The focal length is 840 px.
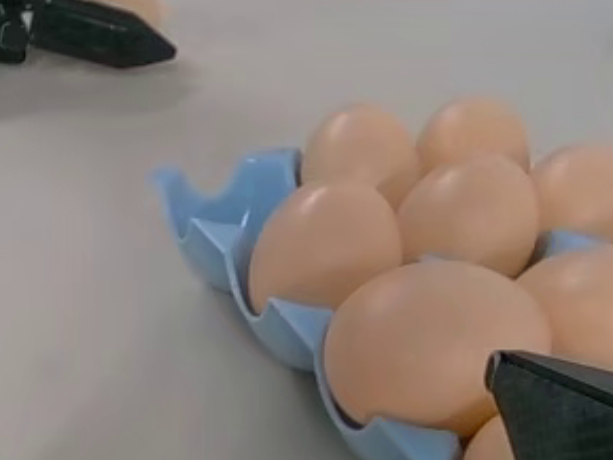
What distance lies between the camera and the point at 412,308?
186mm

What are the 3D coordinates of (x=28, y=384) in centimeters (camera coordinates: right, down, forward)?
(-7.5, 4.2, 21.6)

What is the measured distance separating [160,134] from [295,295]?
17.5 cm

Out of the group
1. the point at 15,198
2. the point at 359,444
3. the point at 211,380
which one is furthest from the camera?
the point at 15,198

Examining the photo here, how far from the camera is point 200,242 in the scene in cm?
24.3

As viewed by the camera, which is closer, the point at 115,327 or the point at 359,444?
the point at 359,444

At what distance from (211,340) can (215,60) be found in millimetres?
255

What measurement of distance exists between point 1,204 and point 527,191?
0.180 meters

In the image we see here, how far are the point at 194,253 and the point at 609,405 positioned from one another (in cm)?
18.0

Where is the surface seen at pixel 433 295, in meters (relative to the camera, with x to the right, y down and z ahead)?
(0.027, 0.015, 0.188)

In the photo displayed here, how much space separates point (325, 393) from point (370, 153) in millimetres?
101

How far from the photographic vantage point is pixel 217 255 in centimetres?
24.0

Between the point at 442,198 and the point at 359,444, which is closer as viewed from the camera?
the point at 359,444

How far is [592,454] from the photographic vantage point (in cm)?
8.5

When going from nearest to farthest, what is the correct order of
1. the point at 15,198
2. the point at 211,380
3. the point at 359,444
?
the point at 359,444 < the point at 211,380 < the point at 15,198

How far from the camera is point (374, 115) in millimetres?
289

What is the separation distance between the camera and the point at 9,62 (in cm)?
42.2

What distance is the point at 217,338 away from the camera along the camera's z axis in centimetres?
24.9

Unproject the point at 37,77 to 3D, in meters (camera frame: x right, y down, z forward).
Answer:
(-0.135, -0.077, 0.413)

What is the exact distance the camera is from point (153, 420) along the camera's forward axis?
0.213 metres

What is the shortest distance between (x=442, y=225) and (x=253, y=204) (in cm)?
6.0

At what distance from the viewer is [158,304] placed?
0.851ft
